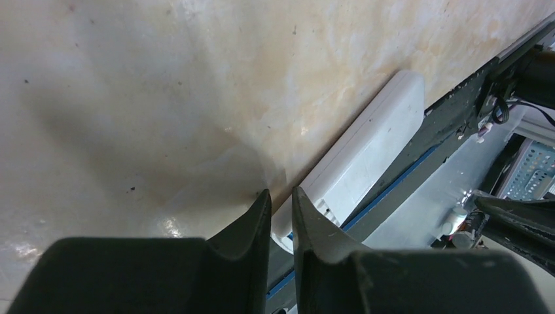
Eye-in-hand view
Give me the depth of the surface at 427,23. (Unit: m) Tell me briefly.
The z-distance from the camera to the surface at 427,23 is 0.172 m.

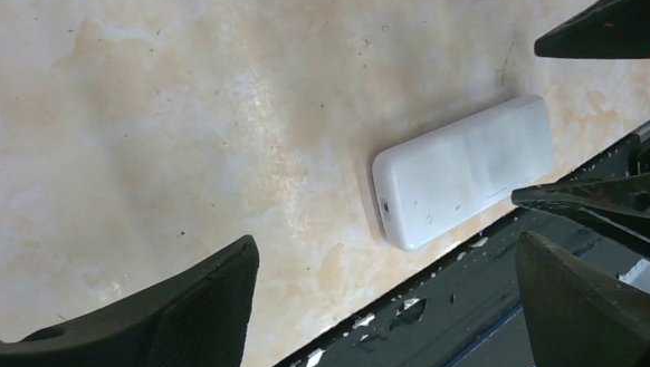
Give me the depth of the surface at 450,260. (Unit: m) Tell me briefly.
The z-distance from the camera to the surface at 450,260 is 0.285 m.

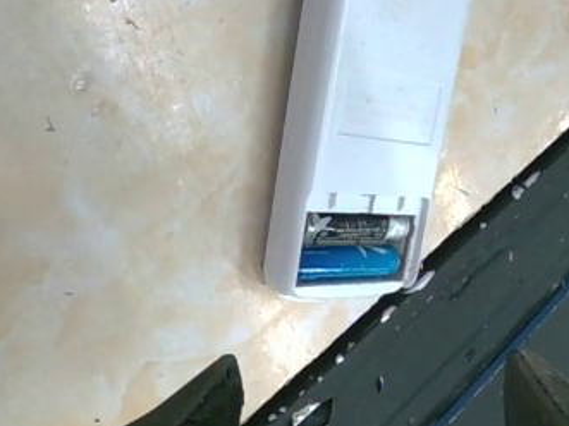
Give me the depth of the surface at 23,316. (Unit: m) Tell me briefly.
The z-distance from the camera to the surface at 23,316 is 0.184 m.

